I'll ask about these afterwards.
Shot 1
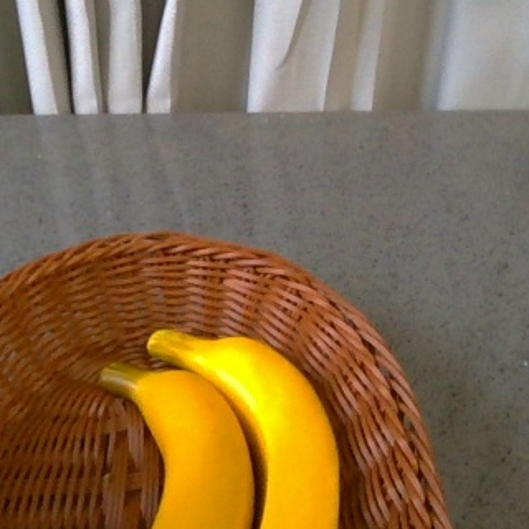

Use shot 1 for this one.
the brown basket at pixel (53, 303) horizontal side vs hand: left
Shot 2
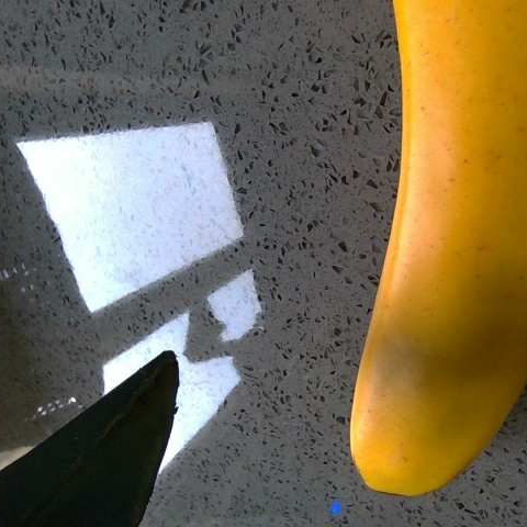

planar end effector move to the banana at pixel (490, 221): 20 mm right, then 40 mm up
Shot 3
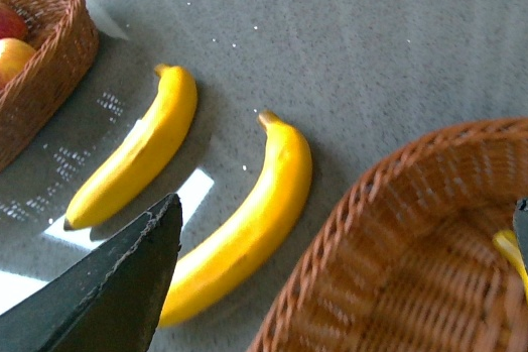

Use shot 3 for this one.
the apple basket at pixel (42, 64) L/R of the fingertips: left
